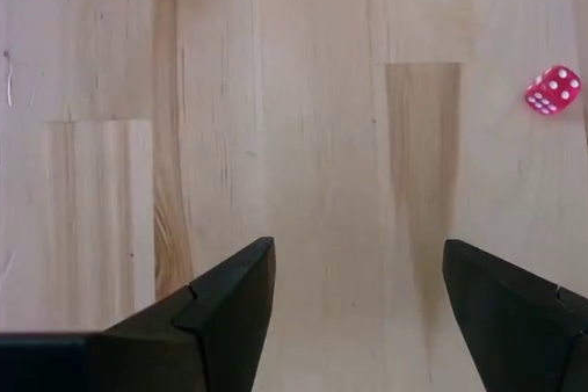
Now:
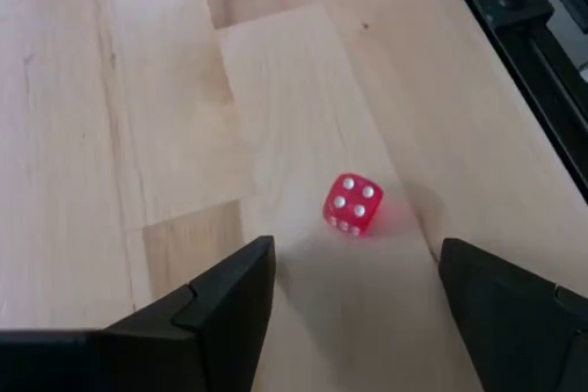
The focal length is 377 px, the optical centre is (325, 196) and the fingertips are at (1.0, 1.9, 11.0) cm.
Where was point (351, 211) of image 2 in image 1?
[559, 94]
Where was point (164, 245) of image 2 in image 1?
[401, 84]
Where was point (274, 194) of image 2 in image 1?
[489, 66]
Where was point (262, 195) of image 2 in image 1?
[480, 65]
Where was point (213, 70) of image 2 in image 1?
out of view
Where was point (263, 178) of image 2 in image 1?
[483, 50]
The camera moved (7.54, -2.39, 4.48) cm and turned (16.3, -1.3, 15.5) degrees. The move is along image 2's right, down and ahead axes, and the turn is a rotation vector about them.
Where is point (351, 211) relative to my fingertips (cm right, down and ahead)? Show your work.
Same point in image 1: (559, 94)
Lens distortion: small
Corrected for the turn = (559, 94) rotated by (-16.3, 1.3, -15.5) degrees = (537, 145)
Parallax in x = 537 - 351 = 186 px
Pixels from centre = 537 - 325 = 212 px
Depth = (focal length × move right - pixels from centre × move ahead) / parallax = (377 × 7.54 - 212 × 4.48) / 186 = (2842.58 - 949.76) / 186 = 1892.82 / 186 = 10.2 cm
Right of the camera = (x - centre x) × depth / focal length = (351 - 325) × 10.2 / 377 = 0.7 cm
Down from the camera = (y - centre y) × depth / focal length = (211 - 196) × 10.2 / 377 = 0.4 cm
Offset = (right, down, depth) - fingertips = (0.7, 0.4, 10.2) - (1.0, 1.9, 11.0) = (-0.3, -1.5, -0.8) cm
Between the fingers? maybe
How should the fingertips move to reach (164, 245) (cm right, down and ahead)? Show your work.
Same point in image 1: (401, 84)
Lens distortion: small
Corrected for the turn = (401, 84) rotated by (-16.3, 1.3, -15.5) degrees = (389, 177)
Parallax in x = 389 - 164 = 225 px
Pixels from centre = 389 - 325 = 64 px
Depth = (focal length × move right - pixels from centre × move ahead) / parallax = (377 × 7.54 - 64 × 4.48) / 225 = (2842.58 - 286.72) / 225 = 2555.86 / 225 = 11.4 cm
Right of the camera = (x - centre x) × depth / focal length = (164 - 325) × 11.4 / 377 = -4.9 cm
Down from the camera = (y - centre y) × depth / focal length = (245 - 196) × 11.4 / 377 = 1.5 cm
Offset = (right, down, depth) - fingertips = (-4.9, 1.5, 11.4) - (1.0, 1.9, 11.0) = (-5.9, -0.4, 0.4) cm
Between the fingers? no
